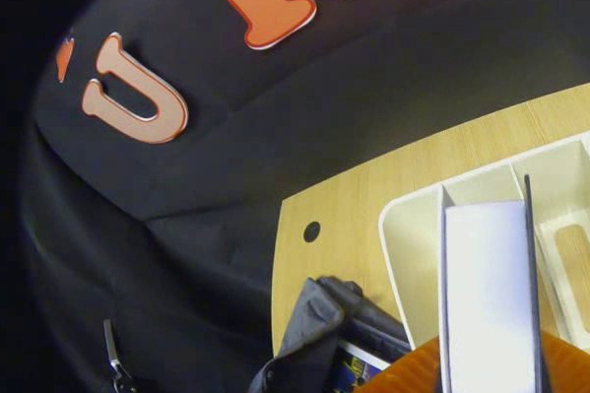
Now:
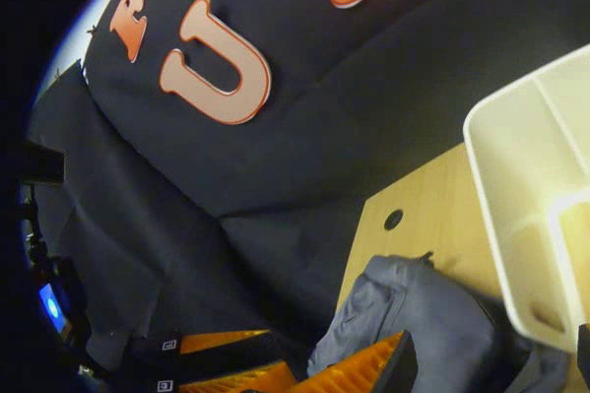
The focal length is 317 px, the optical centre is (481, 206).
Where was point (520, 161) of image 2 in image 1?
[422, 235]
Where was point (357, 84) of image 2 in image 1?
[273, 114]
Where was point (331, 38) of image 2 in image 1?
[247, 76]
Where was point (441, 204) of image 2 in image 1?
[355, 224]
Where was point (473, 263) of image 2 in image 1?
[385, 290]
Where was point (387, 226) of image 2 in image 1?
[306, 237]
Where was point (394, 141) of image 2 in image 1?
[308, 158]
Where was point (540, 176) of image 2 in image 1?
[438, 240]
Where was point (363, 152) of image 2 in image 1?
[279, 166]
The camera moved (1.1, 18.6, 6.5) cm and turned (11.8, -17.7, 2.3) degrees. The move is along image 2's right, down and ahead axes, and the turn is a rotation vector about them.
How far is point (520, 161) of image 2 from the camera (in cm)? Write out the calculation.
Match in image 1: (422, 235)
Lens distortion: too large to triangulate
Estimated depth ~ 34.0 cm
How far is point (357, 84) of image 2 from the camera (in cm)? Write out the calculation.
Match in image 1: (273, 114)
Lens distortion: too large to triangulate
Estimated depth ~ 51.1 cm
